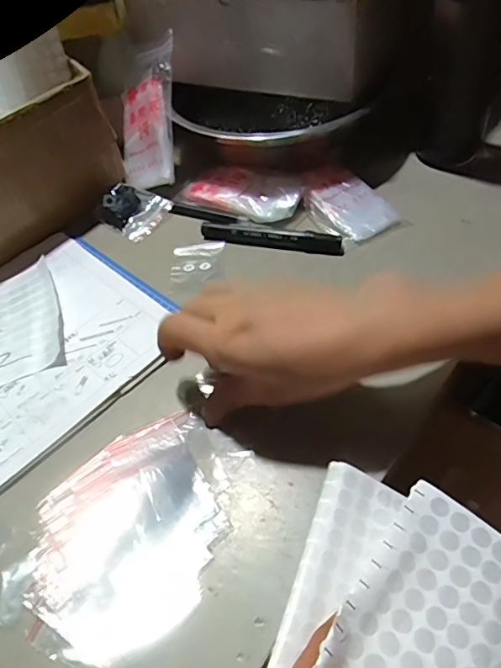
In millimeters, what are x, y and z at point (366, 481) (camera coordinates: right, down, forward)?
(68, 87, 287)

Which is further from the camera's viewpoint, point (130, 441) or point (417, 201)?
point (417, 201)

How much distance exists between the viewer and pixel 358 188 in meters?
0.478

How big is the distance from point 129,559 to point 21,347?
0.706ft

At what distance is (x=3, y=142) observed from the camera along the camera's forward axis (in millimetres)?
430

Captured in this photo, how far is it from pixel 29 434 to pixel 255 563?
185 millimetres

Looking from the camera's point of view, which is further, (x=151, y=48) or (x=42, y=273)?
(x=151, y=48)

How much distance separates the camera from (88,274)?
0.457m

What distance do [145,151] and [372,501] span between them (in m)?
0.421

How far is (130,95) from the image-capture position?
0.542 m

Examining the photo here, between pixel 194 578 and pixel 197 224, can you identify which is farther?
pixel 197 224

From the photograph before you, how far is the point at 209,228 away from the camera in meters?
0.473

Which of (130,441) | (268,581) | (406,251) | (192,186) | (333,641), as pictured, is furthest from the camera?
(192,186)

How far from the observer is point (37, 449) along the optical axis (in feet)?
1.110

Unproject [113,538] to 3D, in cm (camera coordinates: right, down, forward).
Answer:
(-7.9, 11.9, 28.1)

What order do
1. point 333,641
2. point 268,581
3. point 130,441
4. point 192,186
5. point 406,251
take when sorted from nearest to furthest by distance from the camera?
point 333,641, point 268,581, point 130,441, point 406,251, point 192,186

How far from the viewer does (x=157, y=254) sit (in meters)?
0.470

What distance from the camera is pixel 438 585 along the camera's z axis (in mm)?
241

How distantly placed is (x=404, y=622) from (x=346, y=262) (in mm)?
283

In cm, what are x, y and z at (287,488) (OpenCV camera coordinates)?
(2.3, 9.6, 30.3)

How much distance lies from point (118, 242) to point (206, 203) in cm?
9.8

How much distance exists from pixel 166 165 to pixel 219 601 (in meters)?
0.407

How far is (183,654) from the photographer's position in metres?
0.252
